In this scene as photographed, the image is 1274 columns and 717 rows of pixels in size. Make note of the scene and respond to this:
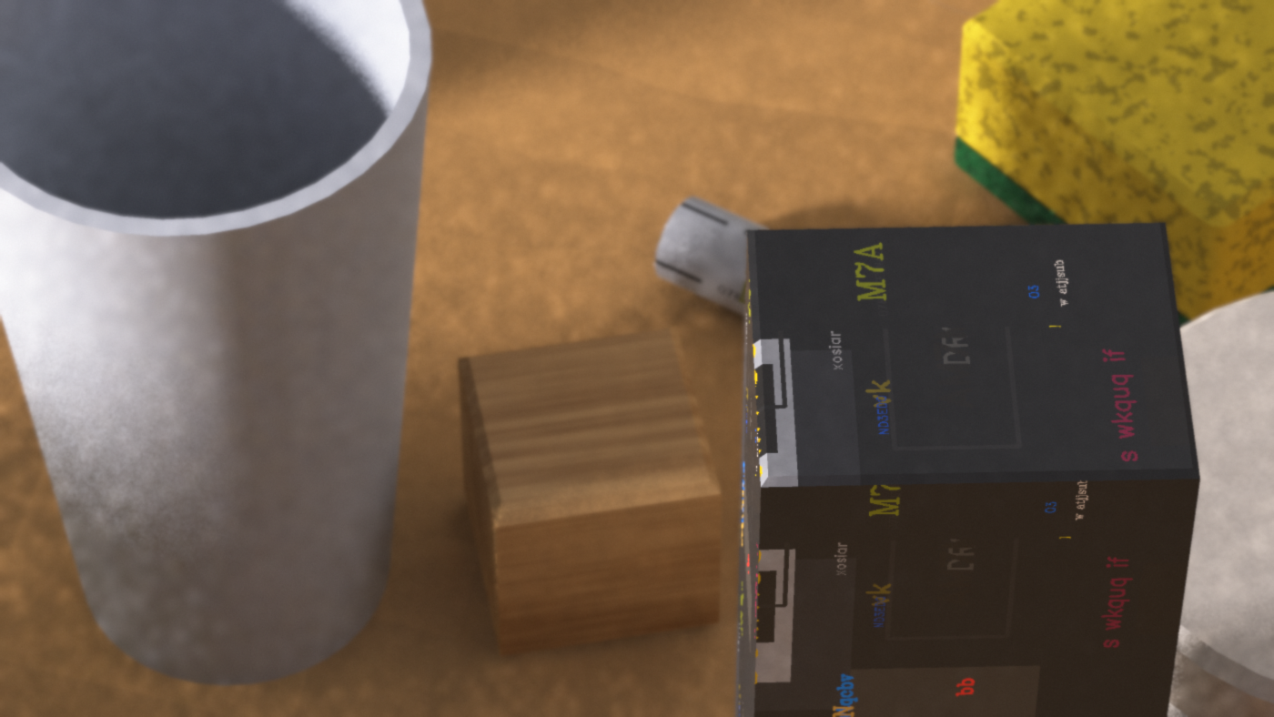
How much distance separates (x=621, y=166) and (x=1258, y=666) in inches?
8.58

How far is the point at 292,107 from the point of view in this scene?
2.216 feet

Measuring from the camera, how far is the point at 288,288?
626 mm

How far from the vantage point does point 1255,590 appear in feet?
1.93

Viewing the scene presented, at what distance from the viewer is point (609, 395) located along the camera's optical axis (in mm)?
693

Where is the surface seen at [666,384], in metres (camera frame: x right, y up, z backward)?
(0.004, -0.004, -0.695)

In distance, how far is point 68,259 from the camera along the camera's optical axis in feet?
2.03

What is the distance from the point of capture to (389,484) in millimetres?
688

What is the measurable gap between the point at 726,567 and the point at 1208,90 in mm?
109

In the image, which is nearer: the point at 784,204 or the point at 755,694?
the point at 755,694

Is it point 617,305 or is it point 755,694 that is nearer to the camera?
point 755,694

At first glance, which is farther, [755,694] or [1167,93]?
[1167,93]

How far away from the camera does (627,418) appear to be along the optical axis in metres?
0.69

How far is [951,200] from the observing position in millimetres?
766

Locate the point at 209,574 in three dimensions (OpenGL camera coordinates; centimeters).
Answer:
(-6.2, -3.1, -67.5)

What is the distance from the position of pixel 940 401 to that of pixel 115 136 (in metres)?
0.21

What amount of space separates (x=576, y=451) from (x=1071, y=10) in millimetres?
122
